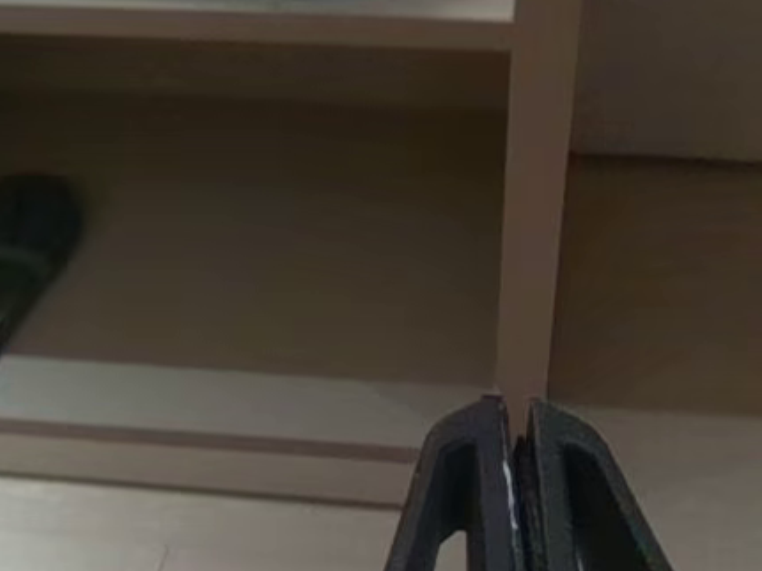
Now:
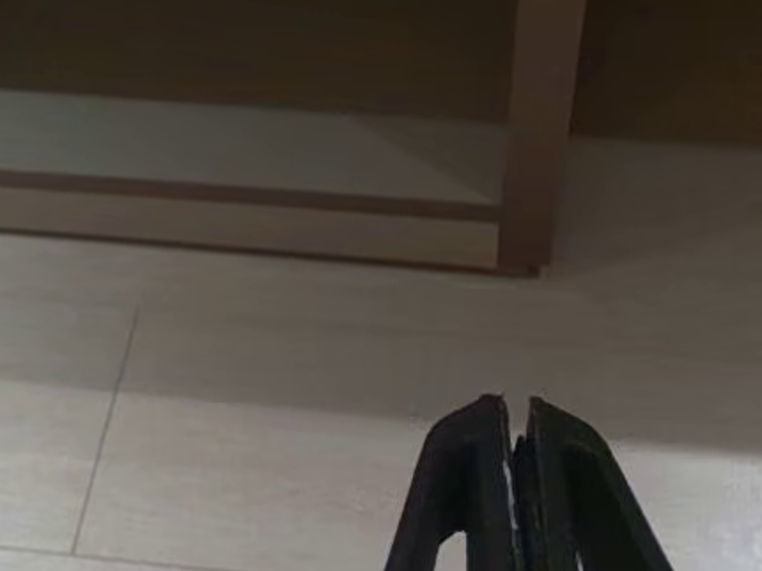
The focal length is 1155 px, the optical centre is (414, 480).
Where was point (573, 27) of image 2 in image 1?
[545, 301]
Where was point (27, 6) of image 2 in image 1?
[89, 295]
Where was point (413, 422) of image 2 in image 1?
out of view
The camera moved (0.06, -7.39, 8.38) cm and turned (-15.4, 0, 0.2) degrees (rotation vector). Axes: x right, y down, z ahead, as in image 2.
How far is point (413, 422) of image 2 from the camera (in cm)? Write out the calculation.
Same point in image 1: out of view, so can't triangulate
Depth ≈ 77.9 cm
